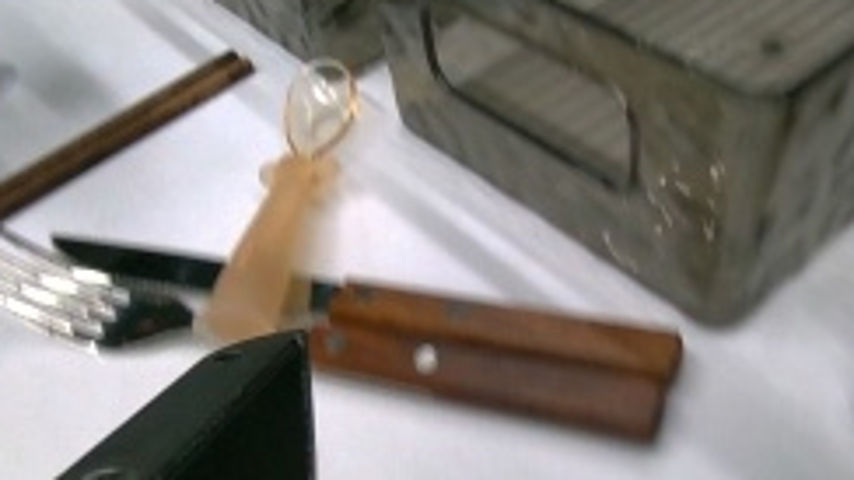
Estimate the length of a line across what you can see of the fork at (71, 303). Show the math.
Actual size ≈ 2.5 cm
Opposite edges: (58, 338), (86, 266)
Apparent size = √((86 − 58)² + (338 − 266)²) = 77 px
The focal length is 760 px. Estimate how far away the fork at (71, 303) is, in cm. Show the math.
Distance from the camera = focal length × actual size / apparent size = 760 × 2.5 / 77 = 24.7 cm
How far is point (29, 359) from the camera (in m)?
0.220
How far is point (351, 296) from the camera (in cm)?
21.2
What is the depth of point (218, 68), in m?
0.308
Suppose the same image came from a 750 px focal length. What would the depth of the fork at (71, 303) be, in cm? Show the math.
Distance from the camera = focal length × actual size / apparent size = 750 × 2.5 / 77 = 24.4 cm
